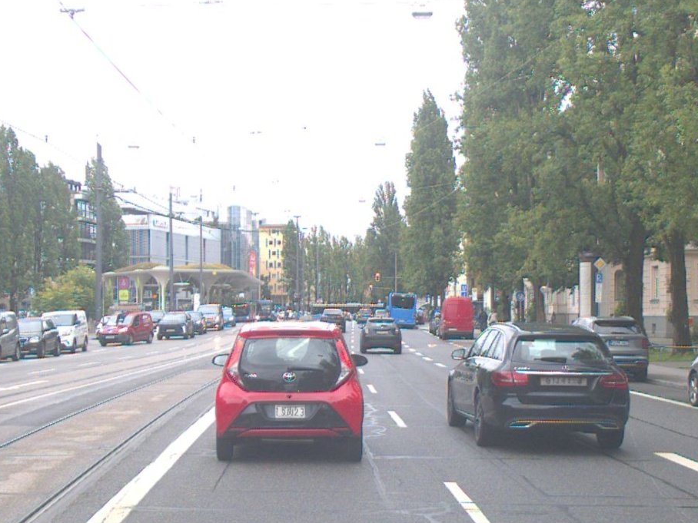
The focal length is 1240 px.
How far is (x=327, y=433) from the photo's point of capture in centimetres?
1277

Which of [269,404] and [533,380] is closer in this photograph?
[269,404]

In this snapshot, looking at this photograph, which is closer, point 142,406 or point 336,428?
point 336,428

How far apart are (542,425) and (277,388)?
315 centimetres

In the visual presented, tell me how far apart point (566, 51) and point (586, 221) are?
9.41 metres

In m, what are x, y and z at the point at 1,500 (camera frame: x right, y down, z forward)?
(-2.91, 1.91, 10.26)

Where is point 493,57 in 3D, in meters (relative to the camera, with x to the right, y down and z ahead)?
(9.02, -12.10, 78.45)

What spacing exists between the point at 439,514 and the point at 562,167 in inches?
1714

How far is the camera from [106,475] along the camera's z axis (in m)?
12.0

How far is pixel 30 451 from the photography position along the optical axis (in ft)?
46.5

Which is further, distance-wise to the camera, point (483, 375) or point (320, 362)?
point (483, 375)

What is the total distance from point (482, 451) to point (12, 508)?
6.28 metres

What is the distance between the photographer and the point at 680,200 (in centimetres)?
3699

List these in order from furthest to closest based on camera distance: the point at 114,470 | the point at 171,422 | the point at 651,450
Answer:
the point at 171,422
the point at 651,450
the point at 114,470

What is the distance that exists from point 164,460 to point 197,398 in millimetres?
10244

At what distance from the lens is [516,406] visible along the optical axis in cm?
1397

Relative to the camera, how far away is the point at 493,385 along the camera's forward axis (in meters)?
13.9

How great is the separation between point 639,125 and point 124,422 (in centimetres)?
2379

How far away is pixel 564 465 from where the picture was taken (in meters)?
13.4

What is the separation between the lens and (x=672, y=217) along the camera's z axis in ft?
124

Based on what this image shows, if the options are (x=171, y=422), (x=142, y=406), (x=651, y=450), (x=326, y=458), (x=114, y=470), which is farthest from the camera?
(x=142, y=406)

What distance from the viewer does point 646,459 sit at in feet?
45.5

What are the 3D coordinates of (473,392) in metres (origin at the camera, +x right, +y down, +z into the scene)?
(1.41, 1.42, 13.98)
